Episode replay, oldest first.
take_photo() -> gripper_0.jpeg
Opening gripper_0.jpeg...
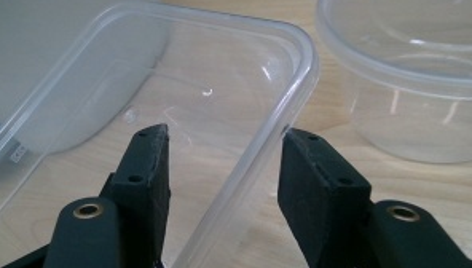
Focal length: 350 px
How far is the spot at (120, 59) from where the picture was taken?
9.4 inches.
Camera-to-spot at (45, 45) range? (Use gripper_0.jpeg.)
7.5 inches.
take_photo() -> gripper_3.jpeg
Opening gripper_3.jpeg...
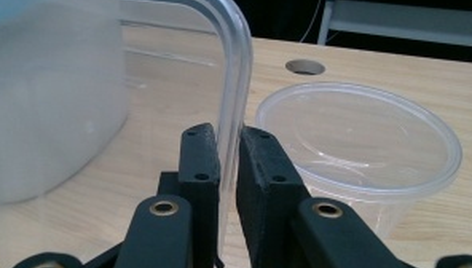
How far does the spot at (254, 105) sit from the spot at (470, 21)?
66.3 inches.
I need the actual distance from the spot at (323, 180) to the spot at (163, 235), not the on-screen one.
5.3 inches.
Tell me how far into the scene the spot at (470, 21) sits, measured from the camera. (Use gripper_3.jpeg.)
64.8 inches.
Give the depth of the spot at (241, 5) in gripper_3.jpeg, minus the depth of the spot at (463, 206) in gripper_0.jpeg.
77.6 inches.
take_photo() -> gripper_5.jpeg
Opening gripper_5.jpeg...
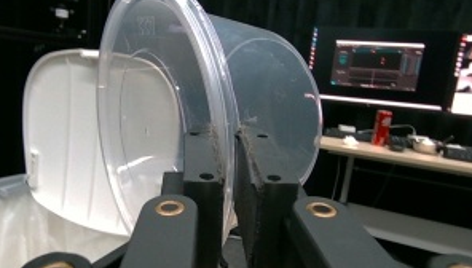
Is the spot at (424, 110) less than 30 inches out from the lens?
No.
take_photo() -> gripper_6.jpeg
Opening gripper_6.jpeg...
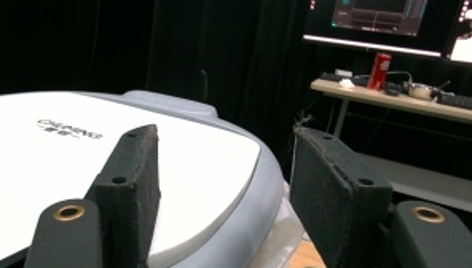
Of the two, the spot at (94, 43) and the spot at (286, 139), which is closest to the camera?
The spot at (94, 43).
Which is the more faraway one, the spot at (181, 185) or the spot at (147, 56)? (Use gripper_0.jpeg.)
The spot at (147, 56).
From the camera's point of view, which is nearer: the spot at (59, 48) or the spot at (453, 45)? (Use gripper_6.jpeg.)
The spot at (59, 48).
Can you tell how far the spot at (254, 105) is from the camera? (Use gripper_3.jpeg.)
14.7 inches.
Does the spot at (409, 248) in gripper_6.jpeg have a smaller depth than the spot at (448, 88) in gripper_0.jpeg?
Yes.
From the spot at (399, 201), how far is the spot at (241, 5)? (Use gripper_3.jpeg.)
83.5 inches.
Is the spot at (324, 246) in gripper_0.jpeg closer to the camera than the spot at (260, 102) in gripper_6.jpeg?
Yes.
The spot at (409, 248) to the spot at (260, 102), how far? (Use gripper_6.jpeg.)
84.2 inches.
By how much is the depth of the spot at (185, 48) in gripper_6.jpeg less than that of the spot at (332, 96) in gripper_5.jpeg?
10.7 inches.
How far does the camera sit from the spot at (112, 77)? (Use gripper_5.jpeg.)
8.0 inches.
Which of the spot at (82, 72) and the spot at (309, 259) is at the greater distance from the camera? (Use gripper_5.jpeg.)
The spot at (82, 72).
